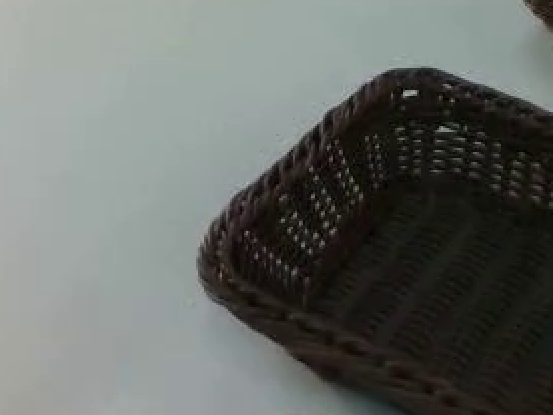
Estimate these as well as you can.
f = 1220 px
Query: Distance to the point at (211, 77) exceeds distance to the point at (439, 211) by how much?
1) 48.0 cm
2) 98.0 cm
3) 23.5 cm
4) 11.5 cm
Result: 4
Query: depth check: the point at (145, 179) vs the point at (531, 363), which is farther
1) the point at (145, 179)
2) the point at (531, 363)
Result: 1
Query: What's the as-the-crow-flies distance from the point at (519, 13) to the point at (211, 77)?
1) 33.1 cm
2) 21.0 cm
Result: 2
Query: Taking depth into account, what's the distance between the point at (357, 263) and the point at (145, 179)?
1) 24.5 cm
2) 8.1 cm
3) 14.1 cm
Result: 3
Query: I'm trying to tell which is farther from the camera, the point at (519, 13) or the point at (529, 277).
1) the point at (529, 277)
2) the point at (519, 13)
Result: 2
